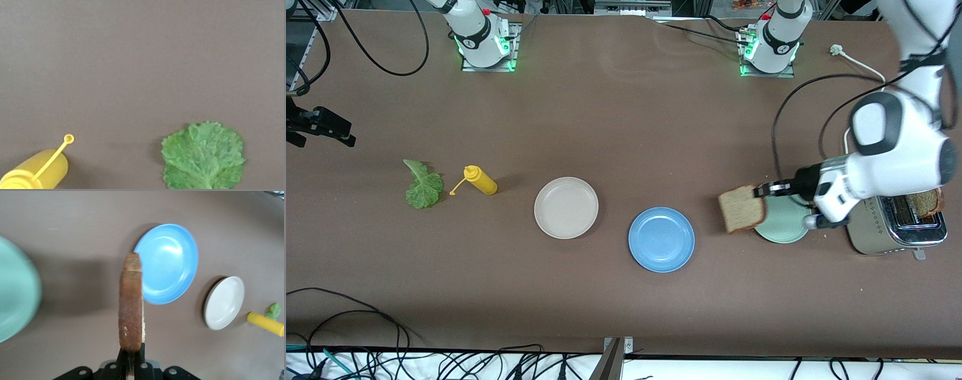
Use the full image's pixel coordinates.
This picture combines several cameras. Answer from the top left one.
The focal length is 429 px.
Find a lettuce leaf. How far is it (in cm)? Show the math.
Position in the image: (206, 173)
Opposite edges: (165, 186), (240, 179)
Span in pixels = sqrt((240 - 165)^2 + (186 - 179)^2) = 75 px
Real span: about 10.3 cm
Distance = focal length * real span / span in pixels = 429 * 10.3 / 75 = 58.9 cm
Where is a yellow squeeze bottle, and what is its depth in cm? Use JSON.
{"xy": [33, 181], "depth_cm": 44.4}
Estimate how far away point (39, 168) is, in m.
0.473
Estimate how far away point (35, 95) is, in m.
0.578
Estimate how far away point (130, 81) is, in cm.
57.8
